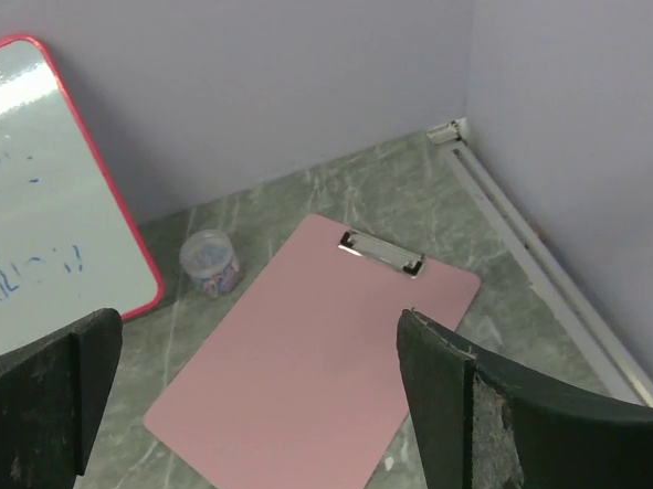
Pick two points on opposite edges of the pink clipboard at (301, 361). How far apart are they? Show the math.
Real size ≈ 21.3 cm
Edge pixels: (226, 317), (402, 420)
Apparent size = √((402 − 226)² + (420 − 317)²) = 204 px
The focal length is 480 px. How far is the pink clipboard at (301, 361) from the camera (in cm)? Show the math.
Depth = focal length × real size / apparent size = 480 × 21.3 / 204 = 50.1 cm
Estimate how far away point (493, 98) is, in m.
0.547
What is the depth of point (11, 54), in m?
0.456
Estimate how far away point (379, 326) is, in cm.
48.4
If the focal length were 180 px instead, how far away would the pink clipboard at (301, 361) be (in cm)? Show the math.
Depth = focal length × real size / apparent size = 180 × 21.3 / 204 = 18.8 cm
